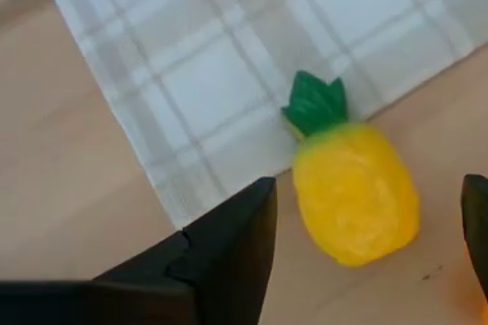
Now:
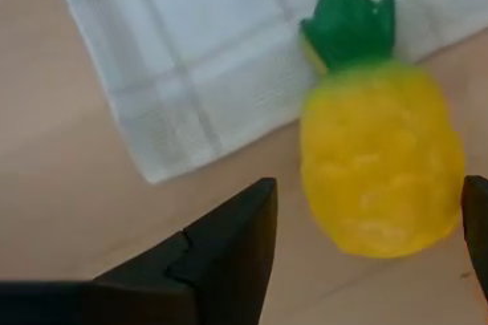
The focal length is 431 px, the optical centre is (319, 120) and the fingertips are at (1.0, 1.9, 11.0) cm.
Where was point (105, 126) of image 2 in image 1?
[141, 192]
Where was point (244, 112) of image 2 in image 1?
[245, 170]
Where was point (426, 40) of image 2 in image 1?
[371, 102]
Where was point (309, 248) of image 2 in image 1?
[305, 266]
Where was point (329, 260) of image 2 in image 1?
[322, 274]
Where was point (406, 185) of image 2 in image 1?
[373, 208]
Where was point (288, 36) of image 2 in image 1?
[272, 112]
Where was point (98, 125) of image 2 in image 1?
[134, 192]
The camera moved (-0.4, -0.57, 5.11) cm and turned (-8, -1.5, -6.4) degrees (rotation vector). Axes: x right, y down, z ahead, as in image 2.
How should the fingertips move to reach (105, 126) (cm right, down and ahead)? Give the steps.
Same point in image 1: (141, 192)
Lens distortion: small
Corrected for the turn = (141, 192) rotated by (8, 1.5, 6.4) degrees = (152, 112)
Parallax in x = 152 − 105 = 47 px
Pixels from centre = 152 − 319 = -167 px
Depth = (focal length × move right − pixels from centre × move ahead) ÷ parallax = (431 × (-0.4) − (-167) × 5.11) ÷ 47 = (-172.4 − (-853.37)) ÷ 47 = 680.97 ÷ 47 = 14.5 cm
Right of the camera = (x − centre x) × depth ÷ focal length = (105 − 319) × 14.5 ÷ 431 = -7.2 cm
Down from the camera = (y − centre y) × depth ÷ focal length = (126 − 120) × 14.5 ÷ 431 = 0.2 cm
From the fingertips = (right, down, depth) − fingertips = (-7.2, 0.2, 14.5) − (1.0, 1.9, 11.0) = (-8.2, -1.7, 3.5) cm
Would closing now pinch that exact spot? no
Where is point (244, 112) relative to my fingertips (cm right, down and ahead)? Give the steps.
Same point in image 1: (245, 170)
Lens distortion: small
Corrected for the turn = (245, 170) rotated by (8, 1.5, 6.4) degrees = (255, 102)
Parallax in x = 255 − 244 = 11 px
Pixels from centre = 255 − 319 = -64 px
Depth = (focal length × move right − pixels from centre × move ahead) ÷ parallax = (431 × (-0.4) − (-64) × 5.11) ÷ 11 = (-172.4 − (-327.04)) ÷ 11 = 154.64 ÷ 11 = 14.1 cm
Right of the camera = (x − centre x) × depth ÷ focal length = (244 − 319) × 14.1 ÷ 431 = -2.5 cm
Down from the camera = (y − centre y) × depth ÷ focal length = (112 − 120) × 14.1 ÷ 431 = -0.3 cm
From the fingertips = (right, down, depth) − fingertips = (-2.5, -0.3, 14.1) − (1.0, 1.9, 11.0) = (-3.5, -2.2, 3.1) cm
Would closing now pinch that exact spot? no
